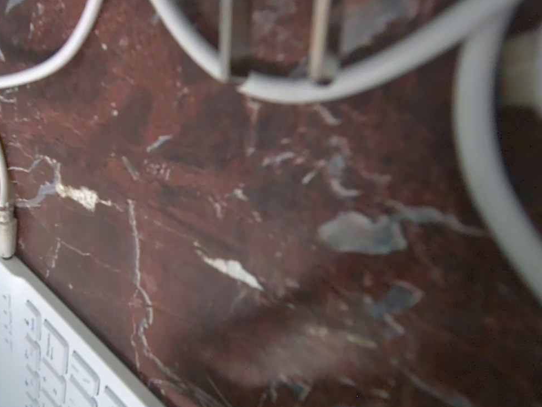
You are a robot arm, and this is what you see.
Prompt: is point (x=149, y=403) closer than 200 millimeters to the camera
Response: yep

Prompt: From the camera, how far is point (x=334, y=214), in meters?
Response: about 0.069 meters

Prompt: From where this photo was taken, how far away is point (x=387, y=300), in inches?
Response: about 2.7 inches

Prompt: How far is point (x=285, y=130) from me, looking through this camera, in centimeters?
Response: about 6.9 centimeters

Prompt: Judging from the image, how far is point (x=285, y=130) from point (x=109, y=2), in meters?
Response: about 0.050 meters

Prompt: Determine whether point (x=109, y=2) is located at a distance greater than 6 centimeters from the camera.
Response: yep

